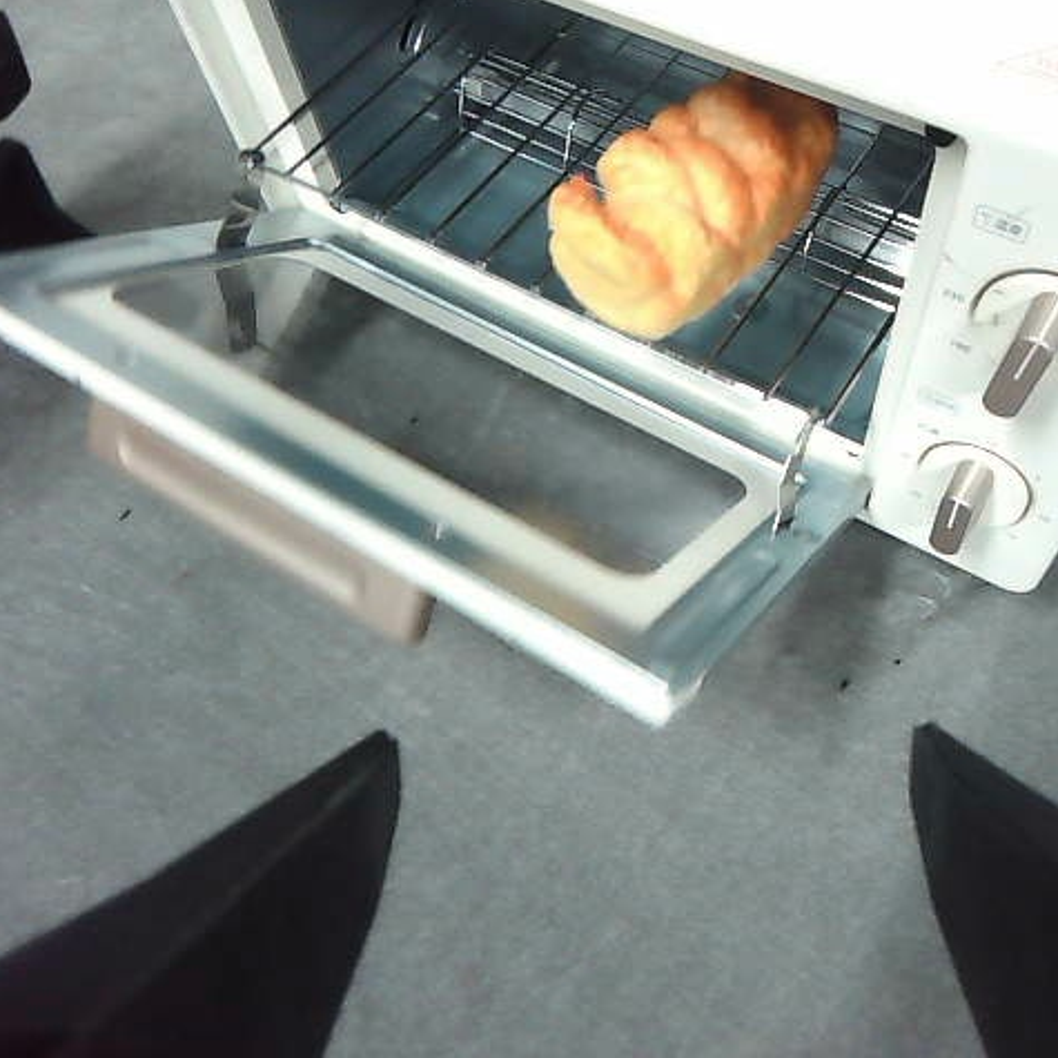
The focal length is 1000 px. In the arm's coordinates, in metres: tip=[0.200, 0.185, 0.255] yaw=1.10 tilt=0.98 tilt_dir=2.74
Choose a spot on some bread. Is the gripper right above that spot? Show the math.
Bread: at (713, 183)
Spot straight below the gripper: (718, 1043)
Gap right in the picture ~ 0.010 m
Gap up in the picture ~ 0.224 m
Picture right, in the arm's axes = (cos(yaw), sin(yaw)) = (cos(1.10), sin(1.10)) = (0.454, 0.891)
Picture up, in the arm's axes = (-sin(yaw), cos(yaw)) = (-0.891, 0.454)
Move = gap right * picture right + gap up * picture up = 0.010 * (0.454, 0.891) + 0.224 * (-0.891, 0.454) = (-0.195, 0.111) m
Goal = tip + move = (0.200, 0.185) + (-0.195, 0.111) = (0.005, 0.296) m
Distance to move = sqrt((-0.195)**2 + 0.111**2) = 0.224 m
Lined up (within 0.02 m)? 0.224 >= 0.02, so no
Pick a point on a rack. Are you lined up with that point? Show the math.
Rack: at (446, 128)
Spot straight below the gripper: (718, 1043)
Gap right in the picture ~ -0.116 m
Gap up in the picture ~ 0.386 m
Picture right, in the arm's axes = (cos(yaw), sin(yaw)) = (cos(1.10), sin(1.10)) = (0.454, 0.891)
Picture up, in the arm's axes = (-sin(yaw), cos(yaw)) = (-0.891, 0.454)
Move = gap right * picture right + gap up * picture up = -0.116 * (0.454, 0.891) + 0.386 * (-0.891, 0.454) = (-0.397, 0.072) m
Goal = tip + move = (0.200, 0.185) + (-0.397, 0.072) = (-0.197, 0.257) m
Distance to move = sqrt((-0.397)**2 + 0.072**2) = 0.403 m
Lined up (within 0.02 m)? 0.403 >= 0.02, so no
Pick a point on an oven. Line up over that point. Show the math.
Oven: at (353, 368)
Spot straight below the gripper: (718, 1043)
Gap right in the picture ~ -0.158 m
Gap up in the picture ~ 0.274 m
Picture right, in the arm's axes = (cos(yaw), sin(yaw)) = (cos(1.10), sin(1.10)) = (0.454, 0.891)
Picture up, in the arm's axes = (-sin(yaw), cos(yaw)) = (-0.891, 0.454)
Move = gap right * picture right + gap up * picture up = -0.158 * (0.454, 0.891) + 0.274 * (-0.891, 0.454) = (-0.316, -0.016) m
Goal = tip + move = (0.200, 0.185) + (-0.316, -0.016) = (-0.116, 0.169) m
Distance to move = sqrt((-0.316)**2 + (-0.016)**2) = 0.316 m
Lined up before the move (within 0.02 m)? 0.316 >= 0.02, so no
